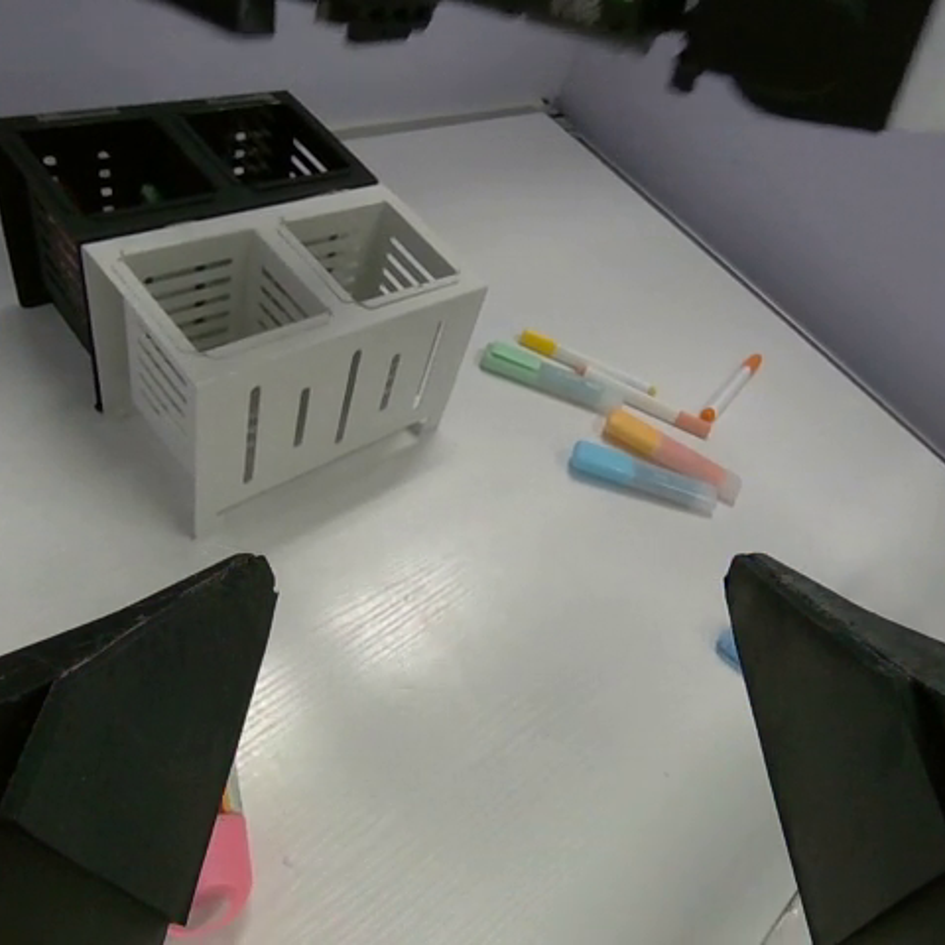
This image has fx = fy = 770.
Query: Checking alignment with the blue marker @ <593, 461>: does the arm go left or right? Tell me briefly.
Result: Easy: right.
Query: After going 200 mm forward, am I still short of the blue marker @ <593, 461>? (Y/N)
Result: Y
